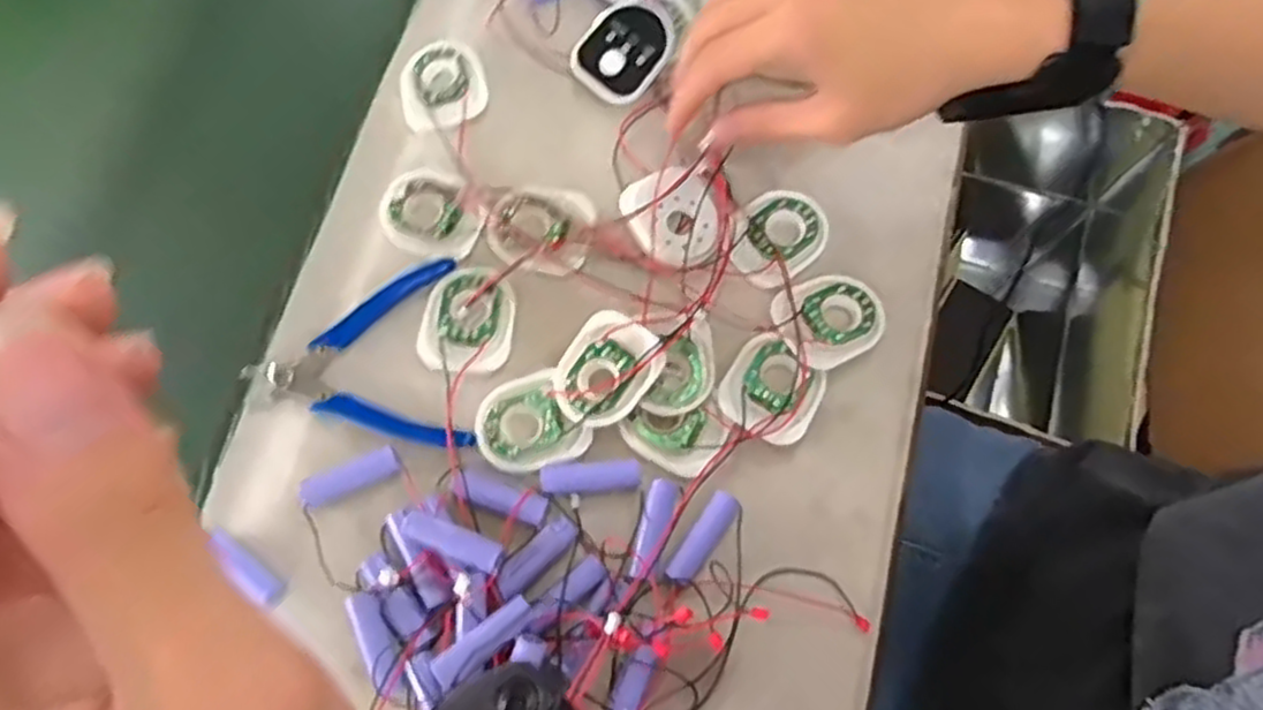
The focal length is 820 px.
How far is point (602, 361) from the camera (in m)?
0.416
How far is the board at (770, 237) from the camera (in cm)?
45.1
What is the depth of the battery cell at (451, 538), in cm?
38.9
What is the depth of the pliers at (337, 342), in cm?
43.3
